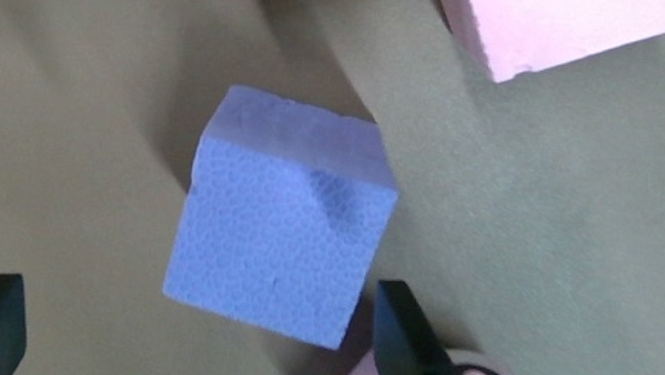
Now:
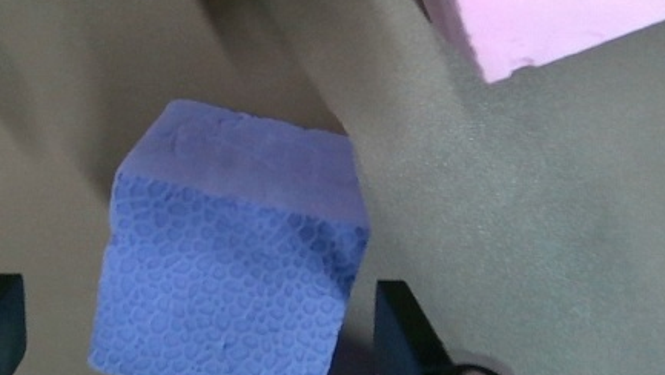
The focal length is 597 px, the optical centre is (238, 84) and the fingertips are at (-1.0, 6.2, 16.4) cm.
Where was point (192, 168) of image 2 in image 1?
[258, 138]
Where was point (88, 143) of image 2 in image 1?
[156, 117]
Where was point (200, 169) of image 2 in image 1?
[264, 140]
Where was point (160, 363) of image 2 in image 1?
[221, 292]
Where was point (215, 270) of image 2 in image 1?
[273, 219]
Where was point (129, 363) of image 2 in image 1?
[196, 291]
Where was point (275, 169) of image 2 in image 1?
[321, 144]
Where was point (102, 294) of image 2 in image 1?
[179, 234]
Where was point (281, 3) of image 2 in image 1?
[327, 10]
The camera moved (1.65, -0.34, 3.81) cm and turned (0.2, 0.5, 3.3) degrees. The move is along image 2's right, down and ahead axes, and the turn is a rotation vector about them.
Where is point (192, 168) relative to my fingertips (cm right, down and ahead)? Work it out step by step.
Match in image 1: (258, 138)
Lens distortion: small
Without the rotation = (258, 138) rotated by (-0.2, -0.5, -3.3) degrees = (256, 139)
Disparity in x = 256 - 192 = 64 px
Pixels from centre = 256 - 238 = 18 px
Depth = (focal length × move right - pixels from centre × move ahead) / disparity = (597 × 1.65 - 18 × 3.81) / 64 = (985.05 - 68.58) / 64 = 916.47 / 64 = 14.3 cm
Right of the camera = (x - centre x) × depth / focal length = (192 - 238) × 14.3 / 597 = -1.1 cm
Down from the camera = (y - centre y) × depth / focal length = (168 - 84) × 14.3 / 597 = 2.0 cm
From the fingertips = (right, down, depth) - fingertips = (-1.1, 2.0, 14.3) - (-1.0, 6.2, 16.4) = (-0.1, -4.2, -2.1) cm
Is that point where the fingertips would close? no
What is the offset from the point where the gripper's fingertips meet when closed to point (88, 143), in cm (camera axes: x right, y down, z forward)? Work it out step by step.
Match in image 1: (156, 117)
Lens distortion: small
Without the rotation = (156, 117) rotated by (-0.2, -0.5, -3.3) degrees = (153, 124)
Disparity in x = 153 - 88 = 65 px
Pixels from centre = 153 - 238 = -85 px
Depth = (focal length × move right - pixels from centre × move ahead) / disparity = (597 × 1.65 - (-85) × 3.81) / 65 = (985.05 - (-323.85)) / 65 = 1308.9 / 65 = 20.1 cm
Right of the camera = (x - centre x) × depth / focal length = (88 - 238) × 20.1 / 597 = -5.1 cm
Down from the camera = (y - centre y) × depth / focal length = (143 - 84) × 20.1 / 597 = 2.0 cm
From the fingertips = (right, down, depth) - fingertips = (-5.1, 2.0, 20.1) - (-1.0, 6.2, 16.4) = (-4.1, -4.2, 3.7) cm
Is that point where the fingertips would close? no
